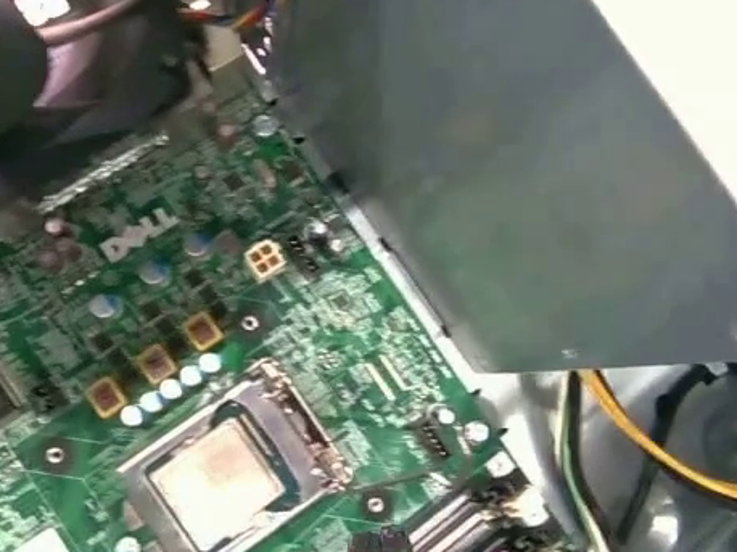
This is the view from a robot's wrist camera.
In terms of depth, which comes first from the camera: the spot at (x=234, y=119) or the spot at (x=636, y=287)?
The spot at (x=636, y=287).

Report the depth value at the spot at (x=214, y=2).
0.200 m.

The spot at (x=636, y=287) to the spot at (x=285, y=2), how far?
0.125 m.

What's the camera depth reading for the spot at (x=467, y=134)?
0.147 m.

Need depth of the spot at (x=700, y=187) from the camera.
0.098 m.

